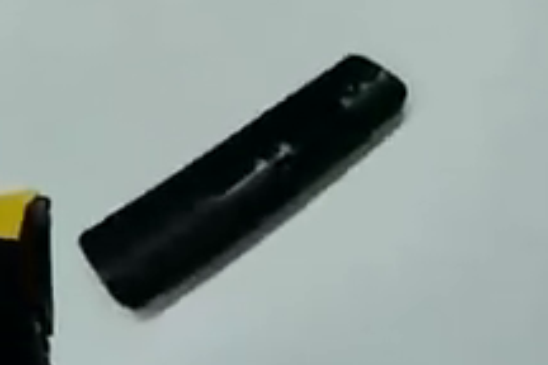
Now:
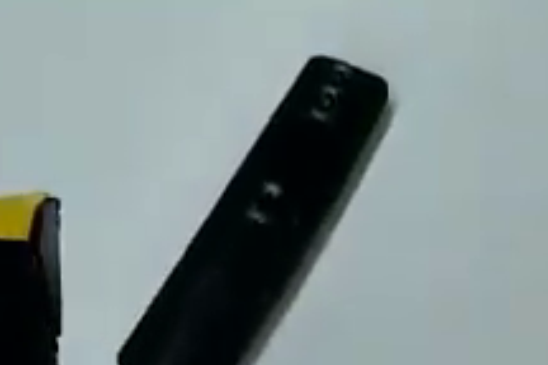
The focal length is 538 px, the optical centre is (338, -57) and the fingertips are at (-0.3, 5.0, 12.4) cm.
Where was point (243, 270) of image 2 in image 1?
[229, 202]
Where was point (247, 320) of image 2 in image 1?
[217, 241]
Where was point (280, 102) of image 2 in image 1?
[309, 81]
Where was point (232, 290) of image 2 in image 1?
[212, 216]
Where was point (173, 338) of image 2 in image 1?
[145, 244]
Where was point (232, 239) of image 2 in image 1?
[230, 175]
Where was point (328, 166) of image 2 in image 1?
[336, 138]
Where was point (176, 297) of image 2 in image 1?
[161, 204]
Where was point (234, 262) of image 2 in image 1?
[224, 194]
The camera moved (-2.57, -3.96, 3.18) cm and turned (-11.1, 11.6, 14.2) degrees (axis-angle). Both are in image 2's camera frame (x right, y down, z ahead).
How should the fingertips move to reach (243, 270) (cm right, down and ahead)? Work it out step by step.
Match in image 1: (229, 202)
Lens distortion: too large to triangulate
Depth by eye ≈ 15.9 cm
Right of the camera ≈ -3.3 cm
Down from the camera ≈ 11.3 cm
Offset = (right, down, depth) − fingertips = (-3.3, 11.3, 15.9) − (-0.3, 5.0, 12.4) = (-3.0, 6.3, 3.5) cm
Between the fingers? no
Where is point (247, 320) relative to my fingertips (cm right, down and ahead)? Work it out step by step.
Match in image 1: (217, 241)
Lens distortion: too large to triangulate
Depth by eye ≈ 14.8 cm
Right of the camera ≈ -3.1 cm
Down from the camera ≈ 12.8 cm
Offset = (right, down, depth) − fingertips = (-3.1, 12.8, 14.8) − (-0.3, 5.0, 12.4) = (-2.8, 7.8, 2.4) cm
Between the fingers? no
